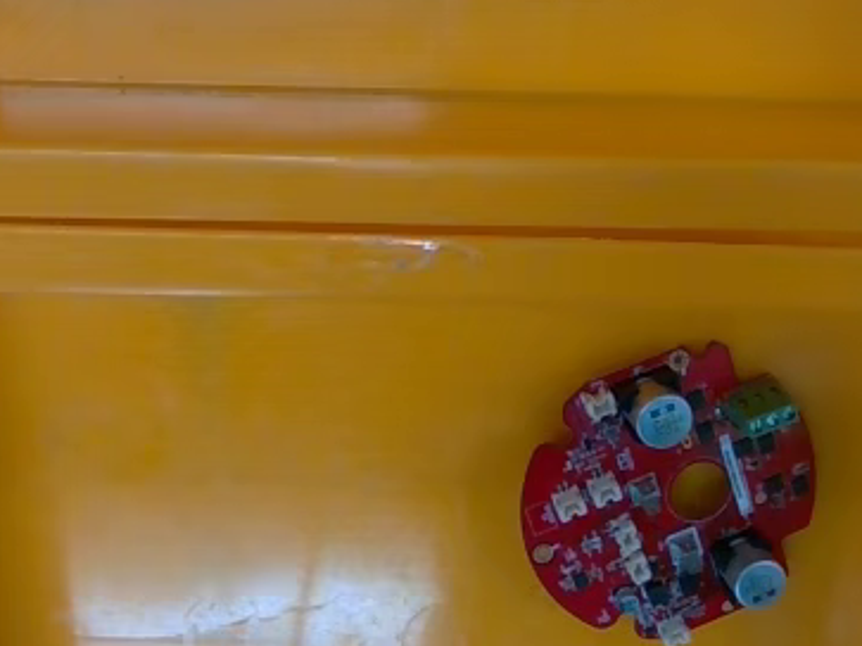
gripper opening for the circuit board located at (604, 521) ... 0.091 m.
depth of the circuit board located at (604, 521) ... 0.272 m.
